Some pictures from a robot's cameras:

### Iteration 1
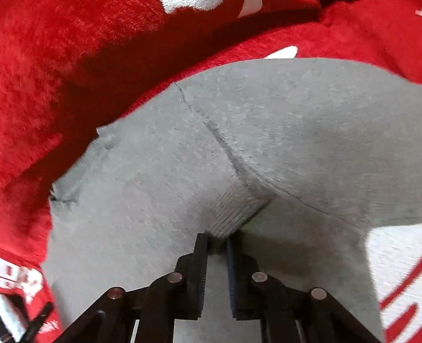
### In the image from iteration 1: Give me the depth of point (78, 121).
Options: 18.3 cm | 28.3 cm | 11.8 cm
18.3 cm


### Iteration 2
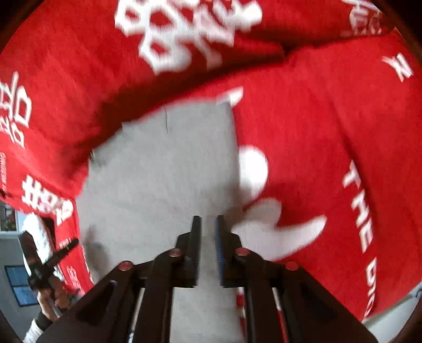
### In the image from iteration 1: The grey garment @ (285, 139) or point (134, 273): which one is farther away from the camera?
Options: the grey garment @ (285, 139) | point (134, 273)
point (134, 273)

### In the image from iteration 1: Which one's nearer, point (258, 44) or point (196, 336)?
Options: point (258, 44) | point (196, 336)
point (196, 336)

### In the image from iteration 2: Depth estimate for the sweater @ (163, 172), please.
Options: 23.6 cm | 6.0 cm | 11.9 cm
23.6 cm

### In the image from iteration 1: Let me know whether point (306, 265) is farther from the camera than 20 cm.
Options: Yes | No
No

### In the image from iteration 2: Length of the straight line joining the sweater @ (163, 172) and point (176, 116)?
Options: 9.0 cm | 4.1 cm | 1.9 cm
9.0 cm

